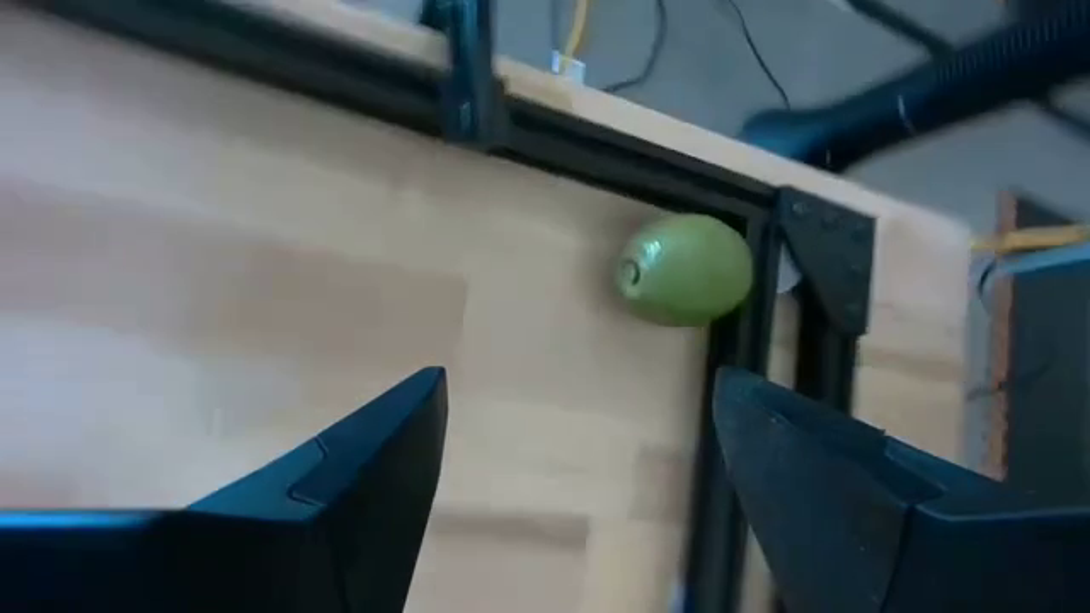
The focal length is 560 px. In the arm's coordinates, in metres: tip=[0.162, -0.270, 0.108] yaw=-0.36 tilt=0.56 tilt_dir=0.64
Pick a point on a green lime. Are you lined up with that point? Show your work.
Green lime: at (687, 261)
Spot straight below the gripper: (468, 384)
Error right in the image ≈ 0.081 m
Error up in the image ≈ 0.049 m
Image right, in the arm's axes = (cos(yaw), sin(yaw)) = (cos(-0.36), sin(-0.36)) = (0.936, -0.352)
Image up, in the arm's axes = (-sin(yaw), cos(yaw)) = (0.352, 0.936)
Move = error right × image right + error up × image up = 0.081 × (0.936, -0.352) + 0.049 × (0.352, 0.936) = (0.093, 0.017) m
Target = tip + move = (0.162, -0.270) + (0.093, 0.017) = (0.255, -0.253) m
Distance to move = √(0.093² + 0.017²) = 0.095 m
Lined up (within 0.02 m)? 0.095 ≥ 0.02, so no
